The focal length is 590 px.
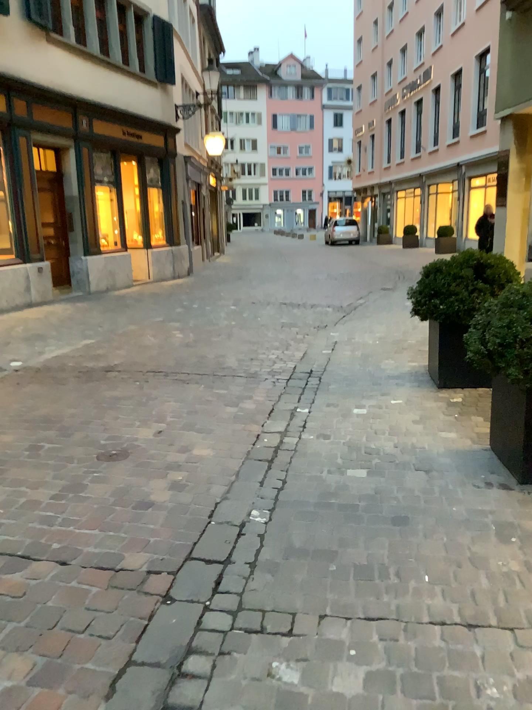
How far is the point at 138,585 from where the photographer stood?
6.91 ft

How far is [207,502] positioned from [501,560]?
128 cm

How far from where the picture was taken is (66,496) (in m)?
2.74

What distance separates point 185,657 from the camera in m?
1.76

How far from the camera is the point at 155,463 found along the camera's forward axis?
123 inches

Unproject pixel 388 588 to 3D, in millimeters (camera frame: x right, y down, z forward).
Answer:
(429, 839, 2049)

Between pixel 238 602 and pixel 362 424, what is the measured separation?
186cm

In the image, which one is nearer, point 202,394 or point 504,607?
point 504,607

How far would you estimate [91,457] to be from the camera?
318cm

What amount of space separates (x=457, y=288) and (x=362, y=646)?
9.58 feet

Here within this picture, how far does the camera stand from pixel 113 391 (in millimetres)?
4395

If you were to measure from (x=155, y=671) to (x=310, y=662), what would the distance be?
45 cm

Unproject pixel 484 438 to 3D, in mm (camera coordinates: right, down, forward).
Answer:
(1257, 519, 3355)

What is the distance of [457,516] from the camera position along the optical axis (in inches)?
99.0

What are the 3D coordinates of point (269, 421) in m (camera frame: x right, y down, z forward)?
(0.03, 0.48, 3.80)

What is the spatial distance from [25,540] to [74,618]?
0.57 m

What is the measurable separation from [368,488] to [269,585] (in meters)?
0.89

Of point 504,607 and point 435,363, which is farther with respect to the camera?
point 435,363

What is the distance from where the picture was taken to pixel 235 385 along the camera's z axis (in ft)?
14.9

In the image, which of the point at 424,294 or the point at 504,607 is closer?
the point at 504,607

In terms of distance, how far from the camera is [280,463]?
3170mm
